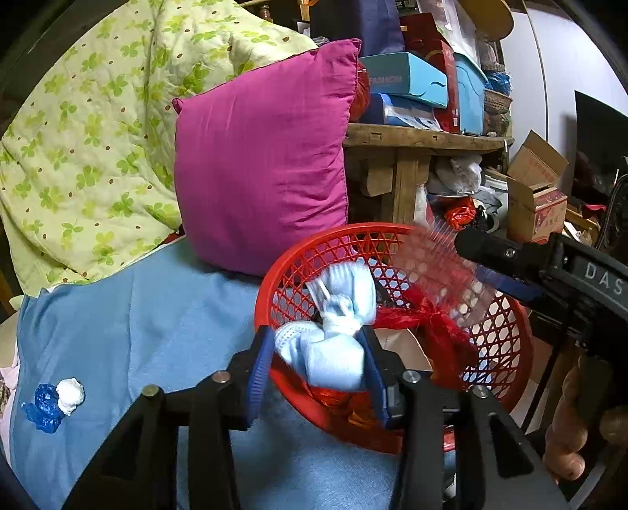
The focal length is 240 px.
What distance separates point 302,396 from the camera in m? 0.121 metres or so.
Depth to point 437,375, please. Give it in m. It's about 0.160 metres away.
Point 294,95 — depth in m? Looks like 0.236 metres.
Tell me how far into the scene point 331,277 sits, measured from the camera. Give it in m. 0.142 metres, roughly.
